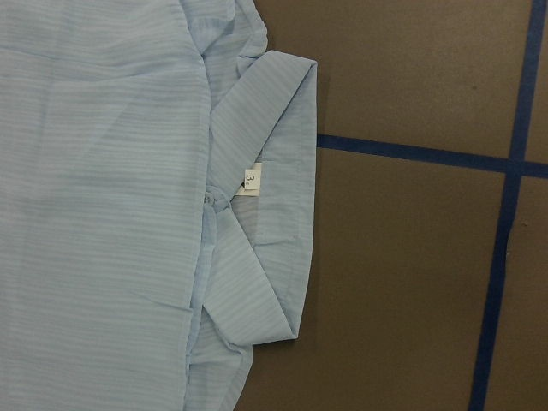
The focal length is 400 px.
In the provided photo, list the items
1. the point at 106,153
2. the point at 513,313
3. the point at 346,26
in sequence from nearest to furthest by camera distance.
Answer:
the point at 513,313, the point at 346,26, the point at 106,153

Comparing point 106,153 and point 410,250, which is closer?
point 410,250

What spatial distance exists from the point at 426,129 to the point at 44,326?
326 millimetres

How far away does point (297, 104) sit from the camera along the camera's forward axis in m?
0.294

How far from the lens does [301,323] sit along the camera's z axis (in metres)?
0.284

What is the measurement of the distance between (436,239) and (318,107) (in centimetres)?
12.6

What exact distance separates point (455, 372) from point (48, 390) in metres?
0.300

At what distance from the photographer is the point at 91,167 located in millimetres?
317

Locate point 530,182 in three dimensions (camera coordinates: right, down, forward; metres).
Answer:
(0.171, -0.014, 0.265)

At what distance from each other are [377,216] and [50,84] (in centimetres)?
28.9

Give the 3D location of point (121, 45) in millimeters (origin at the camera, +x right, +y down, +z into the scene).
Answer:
(-127, -131, 326)

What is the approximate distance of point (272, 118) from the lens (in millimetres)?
295

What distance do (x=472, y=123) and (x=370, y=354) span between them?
0.573 feet

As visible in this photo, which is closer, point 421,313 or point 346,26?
point 421,313

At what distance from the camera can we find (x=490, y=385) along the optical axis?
0.259 metres

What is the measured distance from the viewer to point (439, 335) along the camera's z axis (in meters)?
0.267

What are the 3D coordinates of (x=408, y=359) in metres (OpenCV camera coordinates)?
(0.091, 0.105, 0.269)

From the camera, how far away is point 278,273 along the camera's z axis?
28.7cm

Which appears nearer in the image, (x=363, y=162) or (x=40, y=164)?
(x=363, y=162)

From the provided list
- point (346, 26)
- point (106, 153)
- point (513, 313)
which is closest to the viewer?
point (513, 313)

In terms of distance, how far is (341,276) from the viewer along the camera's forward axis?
0.281 m

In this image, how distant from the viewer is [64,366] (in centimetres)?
30.6

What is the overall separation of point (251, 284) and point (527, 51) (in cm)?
25.3
